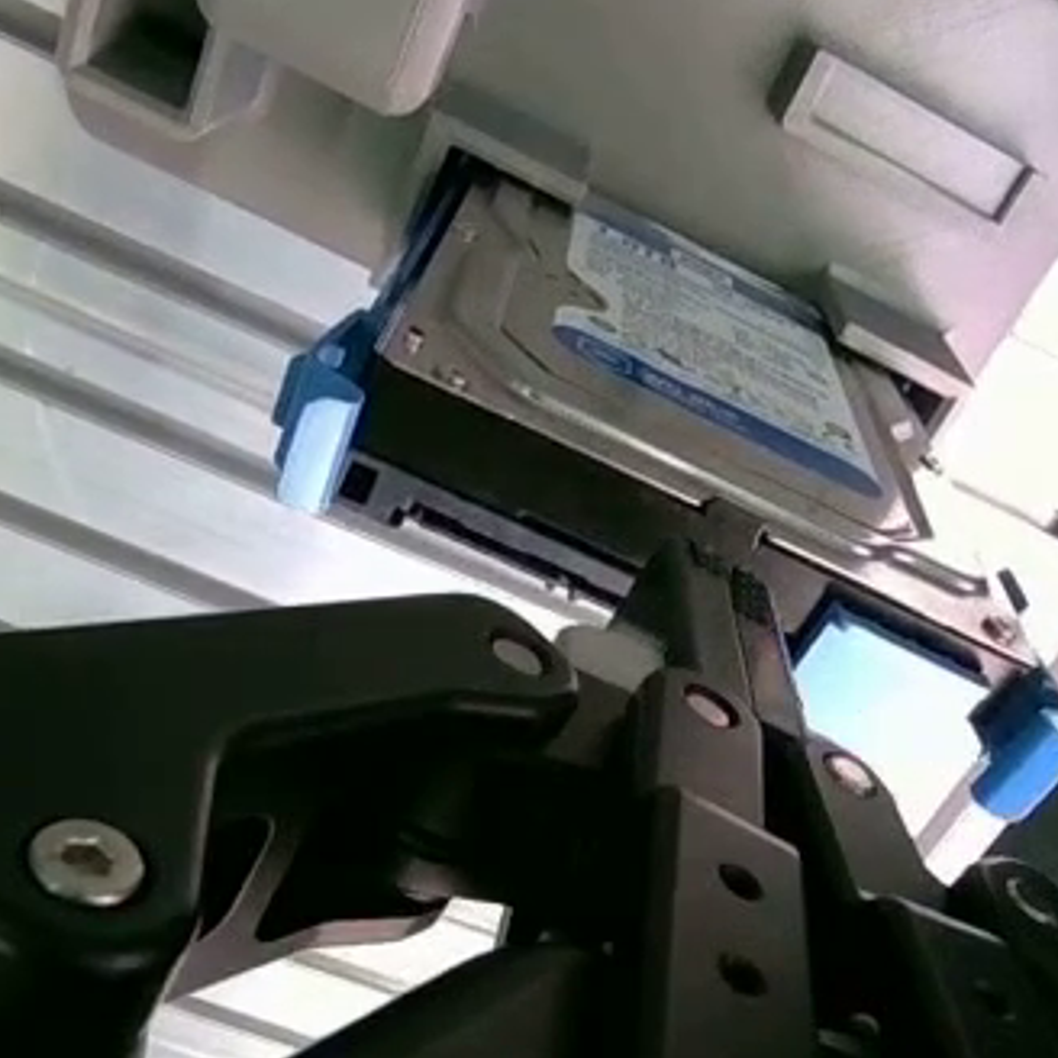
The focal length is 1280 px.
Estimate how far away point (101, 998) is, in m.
0.070
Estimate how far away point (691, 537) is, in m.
0.170
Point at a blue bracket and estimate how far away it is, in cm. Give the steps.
Pixel: (1024, 724)
Endpoints: (980, 706), (1055, 781)
Size in the image = sqrt((1055 - 980)^2 + (781 - 706)^2) = 106 px
Physical size: about 1.5 cm
Distance = focal length * physical size / size in the image = 1280 * 1.5 / 106 = 18.1 cm
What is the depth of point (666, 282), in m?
0.244
